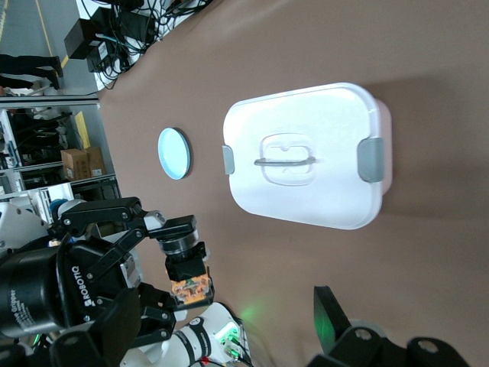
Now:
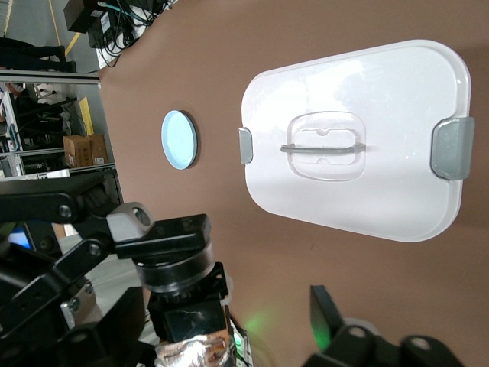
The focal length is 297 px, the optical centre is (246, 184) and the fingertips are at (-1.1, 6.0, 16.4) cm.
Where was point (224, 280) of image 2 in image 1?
[204, 249]
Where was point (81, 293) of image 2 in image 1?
[128, 260]
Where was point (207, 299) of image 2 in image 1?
[195, 258]
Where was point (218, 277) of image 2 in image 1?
[201, 248]
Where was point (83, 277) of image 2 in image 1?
[129, 251]
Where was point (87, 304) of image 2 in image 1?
[131, 267]
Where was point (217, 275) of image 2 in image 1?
[201, 247]
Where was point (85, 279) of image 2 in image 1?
[129, 253]
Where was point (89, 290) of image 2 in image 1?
[132, 259]
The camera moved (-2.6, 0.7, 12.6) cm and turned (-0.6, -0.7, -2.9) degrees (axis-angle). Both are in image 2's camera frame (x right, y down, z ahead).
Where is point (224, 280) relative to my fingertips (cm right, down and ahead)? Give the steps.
Match in image 1: (204, 249)
Lens distortion: small
Without the rotation = (204, 249) rotated by (0.6, 0.7, 2.9) degrees = (205, 244)
Shift in y = 244 - 280 = -36 px
Pixels from centre = 244 - 184 = 60 px
Depth = (focal length * move down - pixels from centre * move ahead) / shift = (297 * 0.7 - 60 * 12.6) / (-36) = (207.9 - 756) / (-36) = -548.1 / (-36) = 15.2 cm
Right of the camera = (x - centre x) * depth / focal length = (224 - 246) * 15.2 / 297 = -1.1 cm
Down from the camera = (y - centre y) * depth / focal length = (280 - 184) * 15.2 / 297 = 4.9 cm
From the fingertips = (right, down, depth) - fingertips = (-1.1, 4.9, 15.2) - (-1.1, 6.0, 16.4) = (0.0, -1.1, -1.2) cm
Is that point where the fingertips would close? maybe
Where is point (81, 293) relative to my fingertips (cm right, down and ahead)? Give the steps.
Match in image 1: (128, 260)
Lens distortion: small
Without the rotation = (128, 260) rotated by (0.6, 0.7, 2.9) degrees = (129, 250)
Shift in x = 129 - 81 = 48 px
Pixels from centre = 129 - 246 = -117 px
Depth = (focal length * move right - pixels from centre * move ahead) / shift = (297 * (-2.6) - (-117) * 12.6) / 48 = (-772.2 - (-1474.2)) / 48 = 702 / 48 = 14.6 cm
Right of the camera: about -8.3 cm
Down from the camera: about 5.4 cm
From the fingertips = (right, down, depth) - fingertips = (-8.3, 5.4, 14.6) - (-1.1, 6.0, 16.4) = (-7.2, -0.6, -1.8) cm
Is that point where the fingertips would close? no
